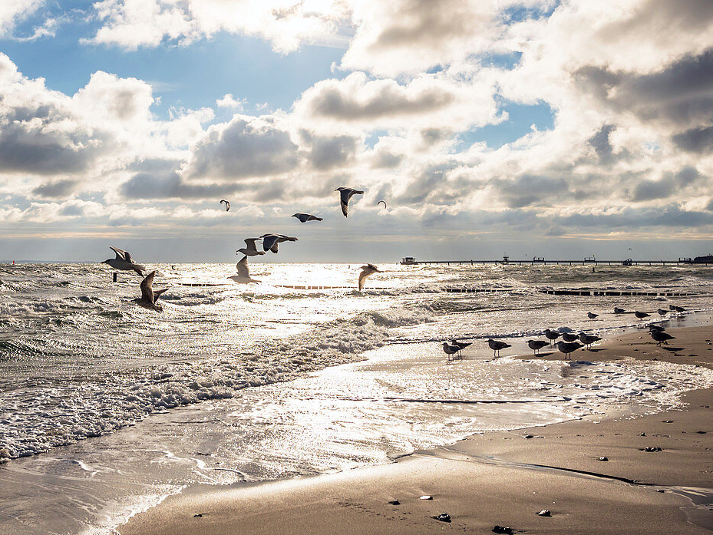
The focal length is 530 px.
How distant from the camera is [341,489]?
18.8 ft

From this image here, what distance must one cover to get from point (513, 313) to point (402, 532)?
2781 centimetres

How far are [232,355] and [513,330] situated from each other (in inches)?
477

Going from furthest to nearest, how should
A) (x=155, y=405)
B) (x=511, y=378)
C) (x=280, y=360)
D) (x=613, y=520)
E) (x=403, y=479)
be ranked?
(x=280, y=360), (x=511, y=378), (x=155, y=405), (x=403, y=479), (x=613, y=520)

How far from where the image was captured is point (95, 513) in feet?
17.8

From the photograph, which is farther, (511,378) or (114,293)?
(114,293)

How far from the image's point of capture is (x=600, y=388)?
1095 cm

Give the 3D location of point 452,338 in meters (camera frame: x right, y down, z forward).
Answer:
(3.62, 2.68, 20.37)

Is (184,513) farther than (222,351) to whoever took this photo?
No

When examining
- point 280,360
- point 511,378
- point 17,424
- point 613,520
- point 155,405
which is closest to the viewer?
point 613,520

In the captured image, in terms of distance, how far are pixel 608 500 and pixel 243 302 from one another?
3434 centimetres

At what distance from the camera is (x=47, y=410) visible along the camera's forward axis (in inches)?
365

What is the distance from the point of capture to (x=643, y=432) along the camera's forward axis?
7518mm

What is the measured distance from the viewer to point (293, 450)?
720cm

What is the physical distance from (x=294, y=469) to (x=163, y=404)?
186 inches

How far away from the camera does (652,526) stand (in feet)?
14.7

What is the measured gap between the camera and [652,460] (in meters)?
6.27

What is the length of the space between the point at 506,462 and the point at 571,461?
726 mm

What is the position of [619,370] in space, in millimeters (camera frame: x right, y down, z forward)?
(6118, 2397, 12636)

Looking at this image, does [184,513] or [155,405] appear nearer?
[184,513]

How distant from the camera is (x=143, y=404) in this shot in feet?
32.8

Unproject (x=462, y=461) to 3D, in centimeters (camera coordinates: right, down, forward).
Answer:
(128, 236, 655)

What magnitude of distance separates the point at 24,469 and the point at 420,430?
542 cm
